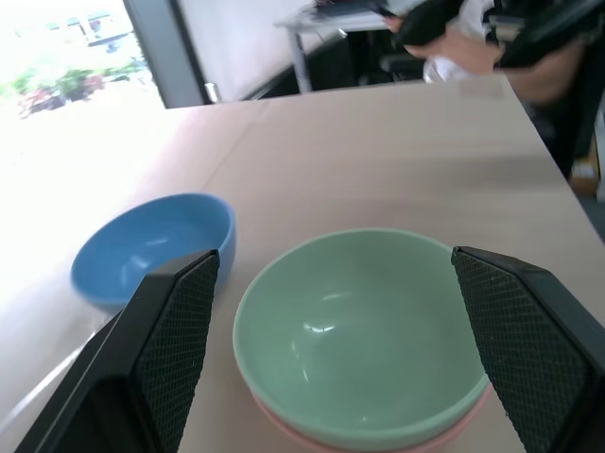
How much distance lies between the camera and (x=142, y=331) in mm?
62

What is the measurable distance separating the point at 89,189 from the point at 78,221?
8.3 centimetres

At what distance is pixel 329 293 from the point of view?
265 mm

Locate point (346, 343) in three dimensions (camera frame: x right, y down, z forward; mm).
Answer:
(29, 78, 250)

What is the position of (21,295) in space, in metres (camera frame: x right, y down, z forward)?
(-0.271, 0.066, 0.355)

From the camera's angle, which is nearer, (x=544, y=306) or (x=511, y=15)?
(x=544, y=306)

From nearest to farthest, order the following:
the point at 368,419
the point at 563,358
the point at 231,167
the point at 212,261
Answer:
1. the point at 563,358
2. the point at 212,261
3. the point at 368,419
4. the point at 231,167

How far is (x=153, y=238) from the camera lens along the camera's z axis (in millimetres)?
354

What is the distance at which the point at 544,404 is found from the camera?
0.065 metres

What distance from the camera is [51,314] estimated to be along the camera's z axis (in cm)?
32.8

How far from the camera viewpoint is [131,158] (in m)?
0.584

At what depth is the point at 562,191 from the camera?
346 mm

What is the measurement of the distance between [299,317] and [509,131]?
0.370 m

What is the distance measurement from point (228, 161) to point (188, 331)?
459 millimetres

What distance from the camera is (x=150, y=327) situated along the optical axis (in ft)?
0.205

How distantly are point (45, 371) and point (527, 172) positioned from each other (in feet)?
1.536

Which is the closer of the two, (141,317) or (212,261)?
(141,317)

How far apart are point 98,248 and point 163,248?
0.178 ft

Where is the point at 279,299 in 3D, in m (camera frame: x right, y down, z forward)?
(-0.015, 0.047, 0.242)

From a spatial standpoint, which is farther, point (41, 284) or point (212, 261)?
point (41, 284)

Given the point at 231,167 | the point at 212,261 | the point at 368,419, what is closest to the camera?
the point at 212,261

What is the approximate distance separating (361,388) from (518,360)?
0.167 m

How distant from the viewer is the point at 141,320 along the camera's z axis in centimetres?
6.4
